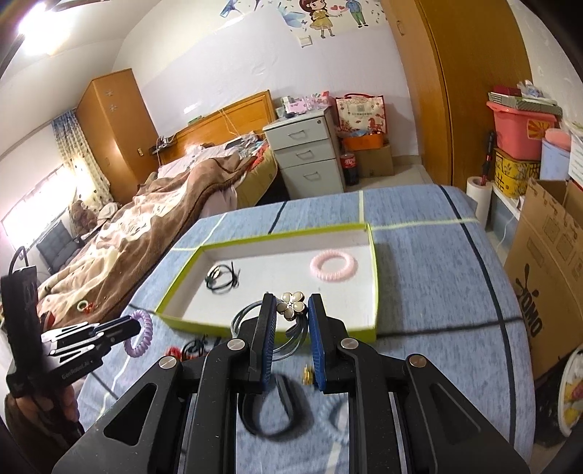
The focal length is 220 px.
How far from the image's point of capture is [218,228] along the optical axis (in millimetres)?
470

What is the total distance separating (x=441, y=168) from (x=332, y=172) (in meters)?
0.682

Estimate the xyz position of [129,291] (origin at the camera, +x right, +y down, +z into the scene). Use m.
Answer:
(-0.482, 0.140, 0.539)

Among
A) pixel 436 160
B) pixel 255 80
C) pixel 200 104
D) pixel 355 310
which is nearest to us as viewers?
pixel 355 310

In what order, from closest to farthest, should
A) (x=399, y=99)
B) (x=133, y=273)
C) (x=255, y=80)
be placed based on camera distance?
(x=133, y=273) < (x=399, y=99) < (x=255, y=80)

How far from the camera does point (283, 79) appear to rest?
1398 millimetres

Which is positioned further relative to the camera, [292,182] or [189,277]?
[292,182]

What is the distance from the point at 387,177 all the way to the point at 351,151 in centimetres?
32.3

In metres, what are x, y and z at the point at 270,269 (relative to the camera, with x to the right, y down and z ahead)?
(-0.027, 0.034, 0.308)

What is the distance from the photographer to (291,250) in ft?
1.057

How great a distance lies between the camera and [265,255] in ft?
1.113

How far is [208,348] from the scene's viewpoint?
233mm

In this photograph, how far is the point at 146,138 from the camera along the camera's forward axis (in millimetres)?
1886

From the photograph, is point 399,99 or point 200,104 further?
point 200,104

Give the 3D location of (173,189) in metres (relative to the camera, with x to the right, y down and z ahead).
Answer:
(-0.813, -0.389, 1.378)

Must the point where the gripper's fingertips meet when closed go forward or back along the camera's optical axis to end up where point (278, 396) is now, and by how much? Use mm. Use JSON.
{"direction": "forward", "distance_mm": 41}

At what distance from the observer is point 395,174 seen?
4.847ft

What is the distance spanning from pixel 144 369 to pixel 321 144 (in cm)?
133.9

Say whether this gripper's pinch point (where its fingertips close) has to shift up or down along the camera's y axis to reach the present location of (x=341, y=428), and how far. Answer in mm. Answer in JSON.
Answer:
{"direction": "down", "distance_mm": 109}

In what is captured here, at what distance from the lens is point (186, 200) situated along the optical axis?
2.896 feet

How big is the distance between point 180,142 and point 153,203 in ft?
3.621

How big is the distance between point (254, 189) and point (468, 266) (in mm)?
1141

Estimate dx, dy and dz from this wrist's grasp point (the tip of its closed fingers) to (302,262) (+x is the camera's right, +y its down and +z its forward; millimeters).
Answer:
(16, -13, 171)

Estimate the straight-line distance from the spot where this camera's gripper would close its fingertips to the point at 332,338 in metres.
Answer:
0.048

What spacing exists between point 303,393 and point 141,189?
2.314 metres

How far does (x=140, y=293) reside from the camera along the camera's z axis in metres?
0.367

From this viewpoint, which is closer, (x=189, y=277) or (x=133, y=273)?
(x=189, y=277)
